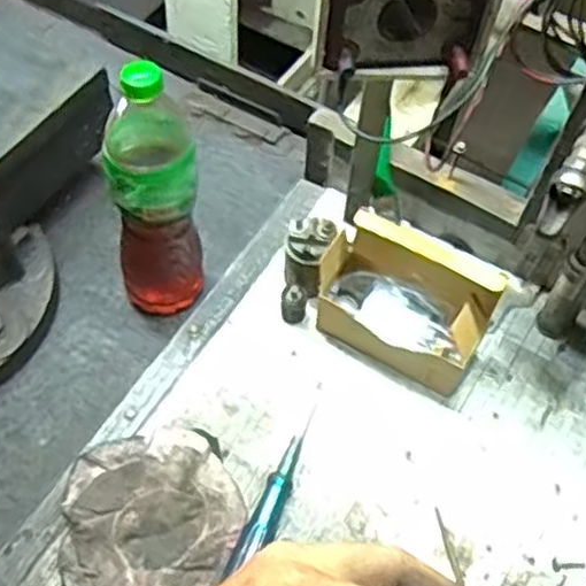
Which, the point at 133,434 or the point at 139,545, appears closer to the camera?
the point at 139,545

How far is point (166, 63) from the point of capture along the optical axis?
3.160 feet

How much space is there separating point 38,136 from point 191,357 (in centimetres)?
25.0

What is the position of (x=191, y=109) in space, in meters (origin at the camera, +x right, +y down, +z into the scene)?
(-0.122, -0.218, 0.945)

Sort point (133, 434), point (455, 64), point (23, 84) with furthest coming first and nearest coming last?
point (23, 84)
point (133, 434)
point (455, 64)

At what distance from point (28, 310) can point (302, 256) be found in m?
0.267

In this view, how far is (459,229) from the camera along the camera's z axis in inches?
31.50

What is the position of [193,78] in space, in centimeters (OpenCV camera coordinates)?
(-12.1, -25.7, 95.4)

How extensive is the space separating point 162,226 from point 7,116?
0.195 m

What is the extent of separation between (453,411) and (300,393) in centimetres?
13.6

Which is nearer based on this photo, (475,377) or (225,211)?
(475,377)

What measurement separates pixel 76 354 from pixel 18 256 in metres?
0.109

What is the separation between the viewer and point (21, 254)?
2.469 feet

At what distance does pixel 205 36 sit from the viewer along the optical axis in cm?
108.3

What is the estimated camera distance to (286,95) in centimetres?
92.3

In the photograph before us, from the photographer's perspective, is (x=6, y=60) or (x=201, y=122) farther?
(x=201, y=122)

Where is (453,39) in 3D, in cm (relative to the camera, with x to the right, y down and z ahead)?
(11.2, -18.0, 57.9)

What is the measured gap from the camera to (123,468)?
2.169 ft

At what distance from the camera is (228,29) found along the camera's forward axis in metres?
1.061

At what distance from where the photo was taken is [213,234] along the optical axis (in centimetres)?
86.1

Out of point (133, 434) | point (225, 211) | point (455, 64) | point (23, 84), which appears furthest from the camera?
point (225, 211)

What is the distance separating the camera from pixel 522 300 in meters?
0.782

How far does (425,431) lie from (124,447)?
0.262 m
